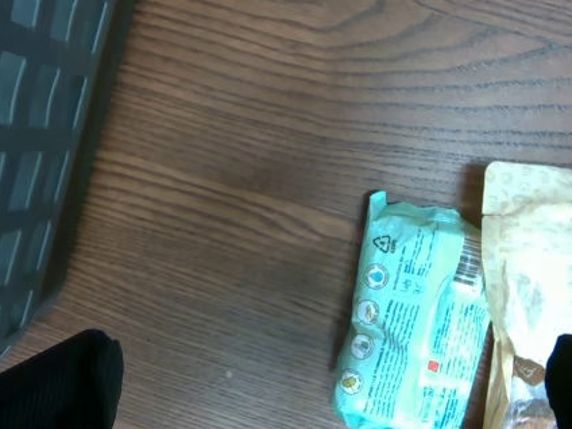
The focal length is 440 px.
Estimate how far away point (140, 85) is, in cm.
25.3
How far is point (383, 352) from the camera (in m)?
0.224
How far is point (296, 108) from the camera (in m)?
0.248
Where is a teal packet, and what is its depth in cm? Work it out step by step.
Position in the image: (412, 350)
Edges: (354, 308), (485, 334)
Size in pixels = sqrt((485 - 354)^2 + (334 - 308)^2) = 134 px
Actual size: about 7.0 cm
Distance = focal length * actual size / size in pixels = 440 * 7.0 / 134 = 23.0 cm
